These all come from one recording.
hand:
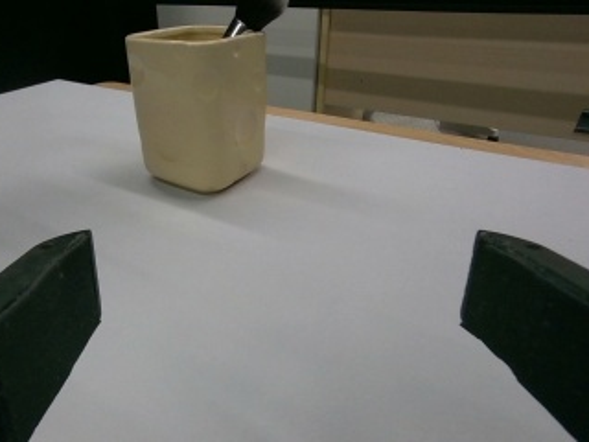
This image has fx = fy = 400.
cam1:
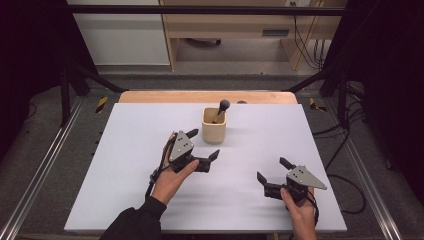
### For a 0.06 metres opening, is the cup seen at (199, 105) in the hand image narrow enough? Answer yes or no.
no

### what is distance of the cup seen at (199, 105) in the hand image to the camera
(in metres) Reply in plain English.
Measured from the camera, the cup seen at (199, 105) in the hand image is 0.265 metres away.

